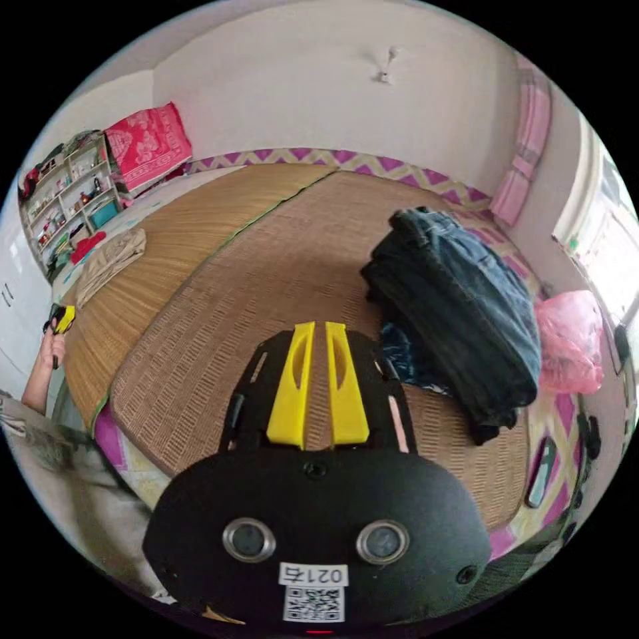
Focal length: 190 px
The actual distance between pixel [184, 217] and pixel [469, 194] is close to 238 cm.
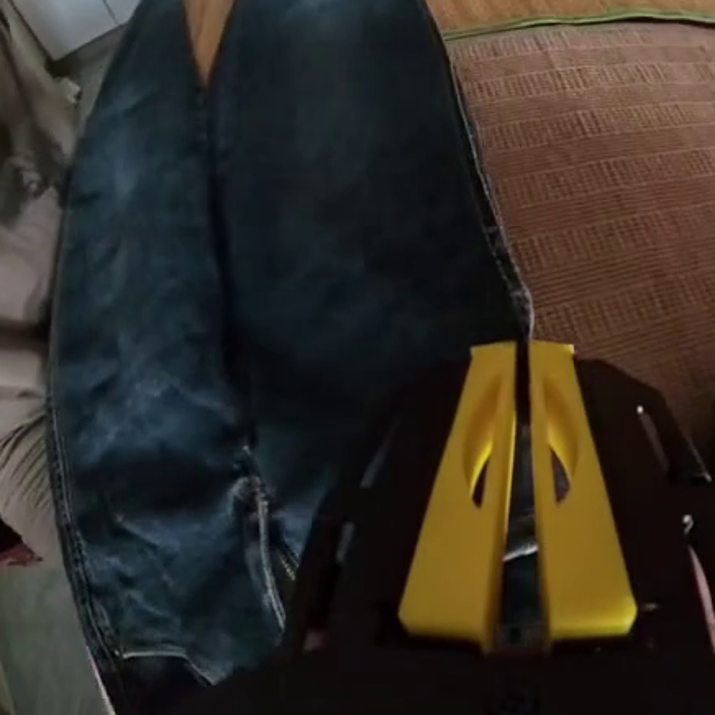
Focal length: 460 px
The actual distance between pixel [599, 43] and pixel [686, 400] is close to 49 cm.
